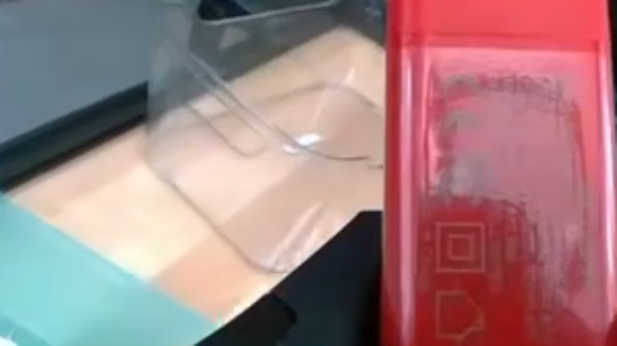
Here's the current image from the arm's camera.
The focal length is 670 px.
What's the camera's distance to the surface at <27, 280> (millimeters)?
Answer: In camera coordinates, the surface at <27, 280> has a depth of 361 mm.
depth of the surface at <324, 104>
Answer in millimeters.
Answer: The surface at <324, 104> has a depth from the camera of 603 mm.
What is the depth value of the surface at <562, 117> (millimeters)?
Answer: The surface at <562, 117> has a depth from the camera of 77 mm.
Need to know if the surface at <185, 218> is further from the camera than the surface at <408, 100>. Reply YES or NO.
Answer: YES
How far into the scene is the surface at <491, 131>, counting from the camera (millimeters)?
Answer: As far as I can tell, the surface at <491, 131> is 78 mm from the camera.
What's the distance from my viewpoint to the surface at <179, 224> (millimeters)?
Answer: In this image, the depth of the surface at <179, 224> is roughly 443 mm.
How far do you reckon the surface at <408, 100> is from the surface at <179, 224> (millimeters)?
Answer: distance from the surface at <408, 100> to the surface at <179, 224> is roughly 376 mm
